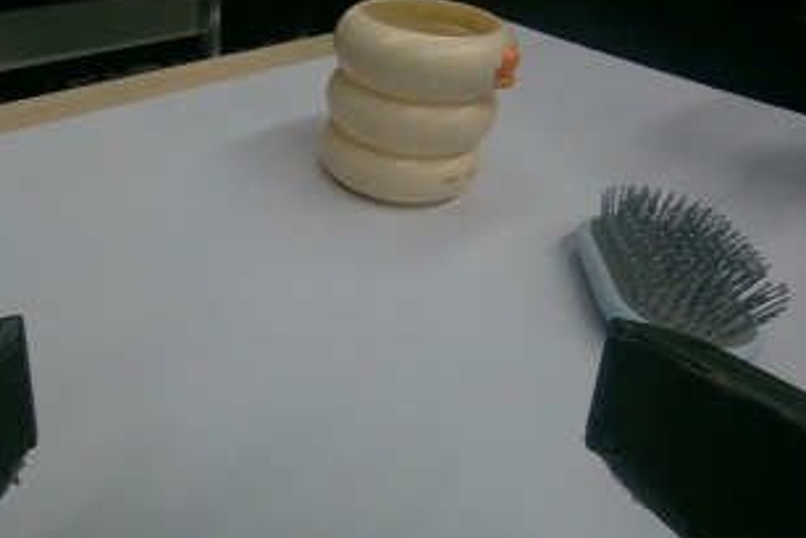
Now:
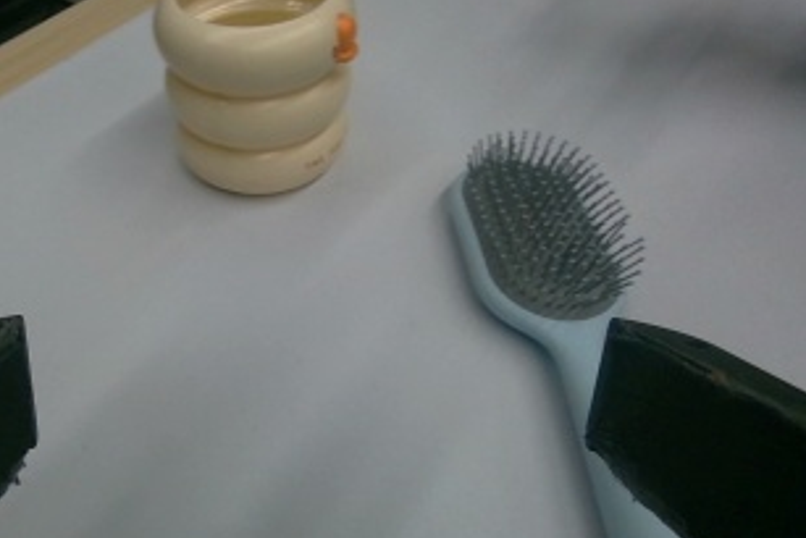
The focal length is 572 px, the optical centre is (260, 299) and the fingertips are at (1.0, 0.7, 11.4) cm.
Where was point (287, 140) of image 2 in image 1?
[431, 151]
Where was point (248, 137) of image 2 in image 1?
[396, 140]
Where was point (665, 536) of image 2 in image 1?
out of view
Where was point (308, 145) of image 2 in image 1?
[447, 163]
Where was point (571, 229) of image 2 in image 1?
[707, 267]
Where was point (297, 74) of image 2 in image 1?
[458, 87]
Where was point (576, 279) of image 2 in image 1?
[711, 309]
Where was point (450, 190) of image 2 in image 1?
[577, 231]
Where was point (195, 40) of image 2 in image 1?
[374, 41]
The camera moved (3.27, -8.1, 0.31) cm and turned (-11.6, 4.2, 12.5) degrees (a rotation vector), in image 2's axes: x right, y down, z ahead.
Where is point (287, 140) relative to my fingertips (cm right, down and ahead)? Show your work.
In image 1: (431, 151)
Lens distortion: small
With the camera's turn undone = (431, 151) rotated by (11.6, -4.2, -12.5) degrees = (347, -9)
Disparity in y = -9 - 140 = -149 px
Pixels from centre = -9 - 299 = -308 px
Depth = (focal length * move down - pixels from centre * move ahead) / disparity = (572 * (-8.1) - (-308) * 0.31) / (-149) = (-4633.2 - (-95.48)) / (-149) = -4537.72 / (-149) = 30.5 cm
Right of the camera = (x - centre x) * depth / focal length = (287 - 260) * 30.5 / 572 = 1.4 cm
Down from the camera = (y - centre y) * depth / focal length = (140 - 299) * 30.5 / 572 = -8.5 cm
Offset = (right, down, depth) - fingertips = (1.4, -8.5, 30.5) - (1.0, 0.7, 11.4) = (0.4, -9.2, 19.1) cm
Between the fingers? no
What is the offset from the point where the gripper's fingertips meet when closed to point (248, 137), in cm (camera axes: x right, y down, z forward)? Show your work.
In image 1: (396, 140)
Lens distortion: small
With the camera's turn undone = (396, 140) rotated by (11.6, -4.2, -12.5) degrees = (309, -14)
Disparity in y = -14 - 137 = -151 px
Pixels from centre = -14 - 299 = -313 px
Depth = (focal length * move down - pixels from centre * move ahead) / disparity = (572 * (-8.1) - (-313) * 0.31) / (-151) = (-4633.2 - (-97.03)) / (-151) = -4536.17 / (-151) = 30.0 cm
Right of the camera = (x - centre x) * depth / focal length = (248 - 260) * 30.0 / 572 = -0.6 cm
Down from the camera = (y - centre y) * depth / focal length = (137 - 299) * 30.0 / 572 = -8.5 cm
Offset = (right, down, depth) - fingertips = (-0.6, -8.5, 30.0) - (1.0, 0.7, 11.4) = (-1.6, -9.2, 18.6) cm
Between the fingers? no
